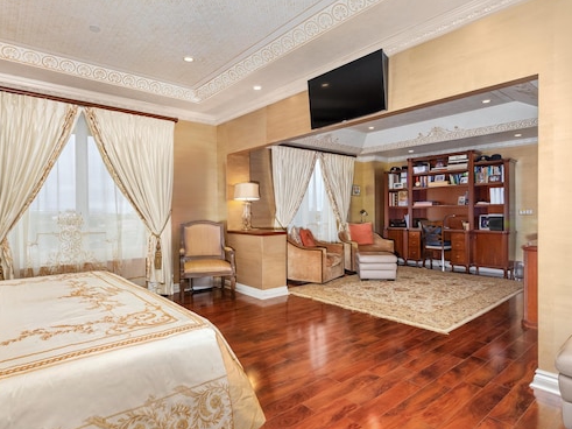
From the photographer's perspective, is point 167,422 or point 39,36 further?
point 39,36

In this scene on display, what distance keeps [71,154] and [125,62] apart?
4.38 feet

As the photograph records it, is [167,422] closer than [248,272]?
Yes

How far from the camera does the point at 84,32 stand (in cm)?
304

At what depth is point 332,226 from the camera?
7496mm

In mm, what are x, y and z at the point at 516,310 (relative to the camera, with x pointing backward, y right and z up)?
(-4232, 2822, -1184)

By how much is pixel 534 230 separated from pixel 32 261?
8.02 meters

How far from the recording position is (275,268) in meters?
4.97

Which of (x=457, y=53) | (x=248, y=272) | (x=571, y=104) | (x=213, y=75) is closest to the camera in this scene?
(x=571, y=104)

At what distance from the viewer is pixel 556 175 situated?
2.34 metres

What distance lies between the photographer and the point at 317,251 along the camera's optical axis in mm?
5697

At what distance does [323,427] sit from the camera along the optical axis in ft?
6.33

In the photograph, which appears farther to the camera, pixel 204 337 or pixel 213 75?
pixel 213 75

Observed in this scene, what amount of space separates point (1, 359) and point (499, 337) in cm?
388

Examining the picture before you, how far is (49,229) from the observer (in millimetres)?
3797

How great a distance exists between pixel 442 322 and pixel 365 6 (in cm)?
319

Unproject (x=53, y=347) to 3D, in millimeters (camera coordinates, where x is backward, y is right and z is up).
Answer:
(-1285, -952, -544)

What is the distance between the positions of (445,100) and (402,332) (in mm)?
2247

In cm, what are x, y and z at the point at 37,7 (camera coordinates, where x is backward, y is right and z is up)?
(-265, -208, 173)

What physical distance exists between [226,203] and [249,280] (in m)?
1.31

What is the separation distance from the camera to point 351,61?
3.37 m

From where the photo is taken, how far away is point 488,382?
248cm

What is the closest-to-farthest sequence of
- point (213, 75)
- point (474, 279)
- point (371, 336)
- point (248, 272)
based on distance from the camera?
point (371, 336)
point (213, 75)
point (248, 272)
point (474, 279)
